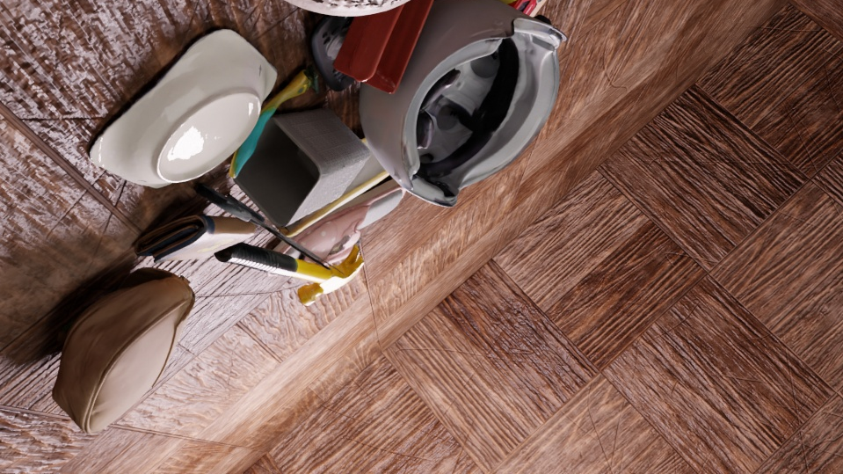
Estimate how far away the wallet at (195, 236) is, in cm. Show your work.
Opposite edges: (134, 243), (255, 232)
Actual span across the view ≈ 13.0 cm
Apparent span = √((255 − 134)² + (243 − 232)²) = 121 px
Focal length ≈ 810 px
Depth = focal length × actual span / apparent span = 810 × 13.0 / 121 = 87.0 cm
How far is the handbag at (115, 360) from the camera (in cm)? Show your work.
Opposite edges: (187, 280), (60, 407)
Actual span across the view ≈ 19.8 cm
Apparent span = √((187 − 60)² + (407 − 280)²) = 180 px
Depth = focal length × actual span / apparent span = 810 × 19.8 / 180 = 89.1 cm
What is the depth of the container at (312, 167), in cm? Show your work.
Opposite edges: (256, 206), (342, 121)
Actual span across the view ≈ 12.9 cm
Apparent span = √((342 − 256)² + (206 − 121)²) = 121 px
Depth = focal length × actual span / apparent span = 810 × 12.9 / 121 = 86.4 cm
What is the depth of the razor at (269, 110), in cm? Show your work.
Opposite edges: (316, 73), (228, 169)
Actual span across the view ≈ 12.6 cm
Apparent span = √((316 − 228)² + (169 − 73)²) = 130 px
Depth = focal length × actual span / apparent span = 810 × 12.6 / 130 = 78.5 cm
